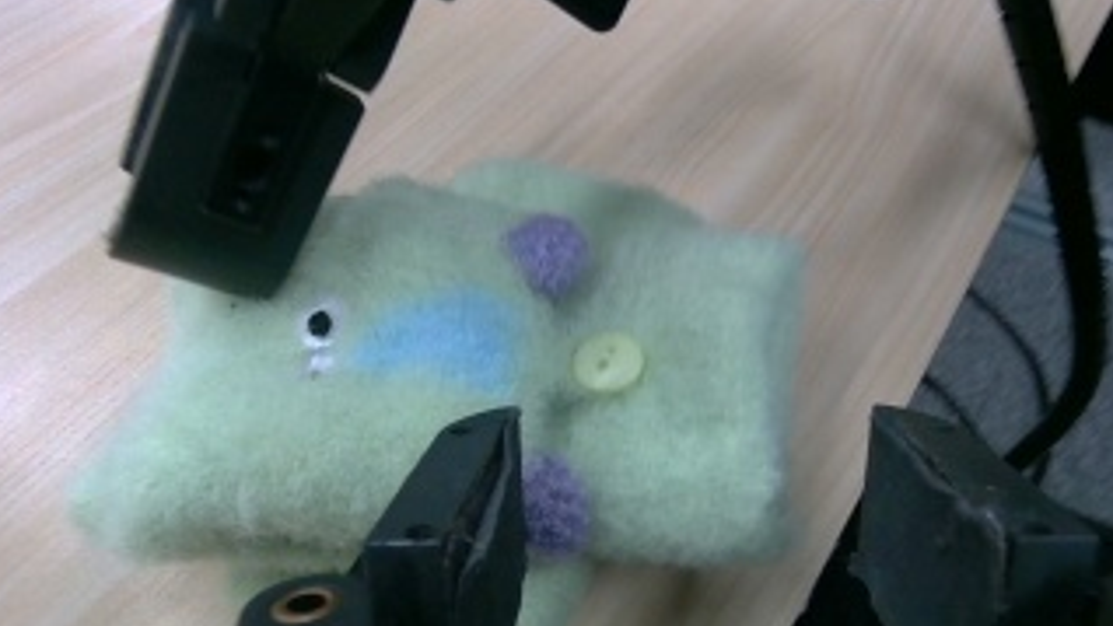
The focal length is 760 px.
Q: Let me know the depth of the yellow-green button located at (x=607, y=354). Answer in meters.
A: 0.132 m
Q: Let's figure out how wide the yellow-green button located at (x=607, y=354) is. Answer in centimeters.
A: 1.1 cm
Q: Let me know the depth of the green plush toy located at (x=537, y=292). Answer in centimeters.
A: 12.9 cm
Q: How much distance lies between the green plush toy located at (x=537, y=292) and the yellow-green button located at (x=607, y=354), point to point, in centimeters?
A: 1.6 cm
